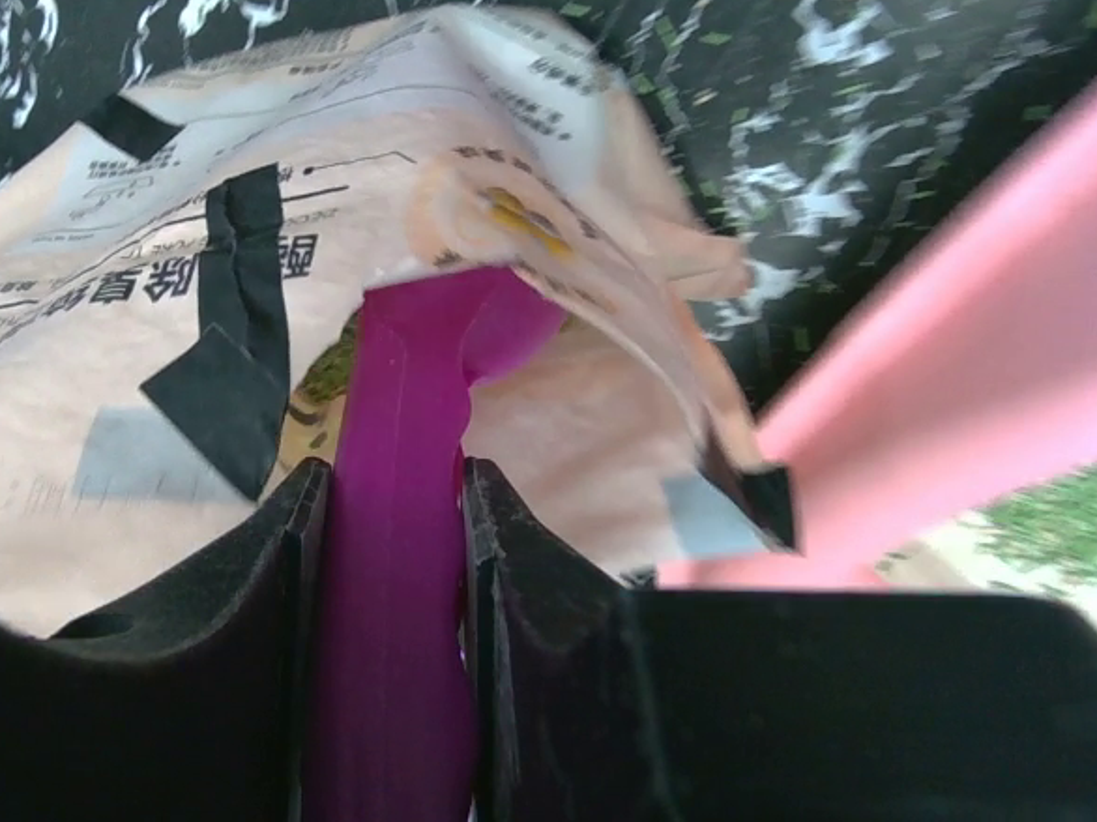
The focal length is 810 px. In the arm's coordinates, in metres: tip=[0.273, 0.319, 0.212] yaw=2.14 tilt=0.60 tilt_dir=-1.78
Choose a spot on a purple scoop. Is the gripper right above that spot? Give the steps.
Purple scoop: pixel (453, 330)
Where the gripper would land: (643, 217)
Gap right in the image ≈ 0.005 m (as if seen from straight overhead; perspective puts the point's pixel left of the landing spot)
Gap up in the image ≈ 0.024 m (as if seen from straight overhead; perspective puts the point's pixel below the landing spot)
Image right, in the arm's axes = (cos(yaw), sin(yaw)) = (cos(2.14), sin(2.14)) = (-0.539, 0.842)
Image up, in the arm's axes = (-sin(yaw), cos(yaw)) = (-0.842, -0.539)
Move = gap right × image right + gap up × image up = 0.005 × (-0.539, 0.842) + 0.024 × (-0.842, -0.539) = (-0.023, -0.009) m
New position = tip + move = (0.273, 0.319) + (-0.023, -0.009) = (0.250, 0.310) m
Length of the move = √((-0.023)² + (-0.009)²) = 0.025 m
Lined up (within 0.02 m)? 0.025 ≥ 0.02, so no
